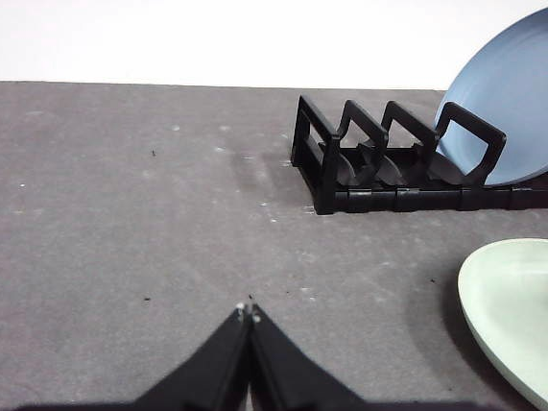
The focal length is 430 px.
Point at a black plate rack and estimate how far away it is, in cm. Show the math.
Pixel: (369, 177)
Edge pixels: (292, 155), (499, 155)
Apparent span = 499 - 292 = 207 px
Physical span ≈ 20.6 cm
Depth = focal length · physical span / apparent span = 430 · 20.6 / 207 = 42.8 cm
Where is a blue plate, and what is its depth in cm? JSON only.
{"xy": [502, 85], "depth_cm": 48.6}
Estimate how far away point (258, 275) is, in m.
0.334
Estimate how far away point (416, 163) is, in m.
0.490
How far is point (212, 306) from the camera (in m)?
0.302
